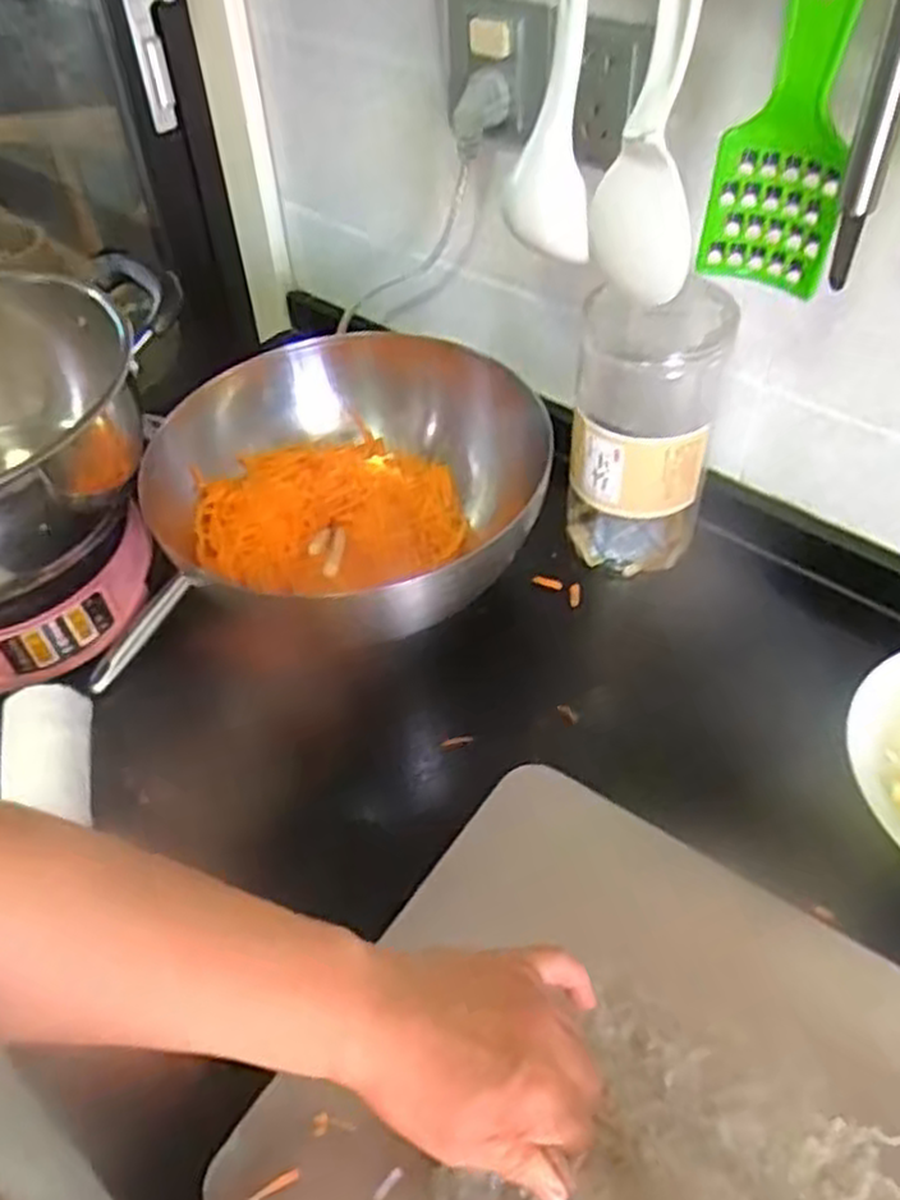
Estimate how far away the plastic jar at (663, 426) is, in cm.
61.4
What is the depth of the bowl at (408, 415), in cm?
62.6
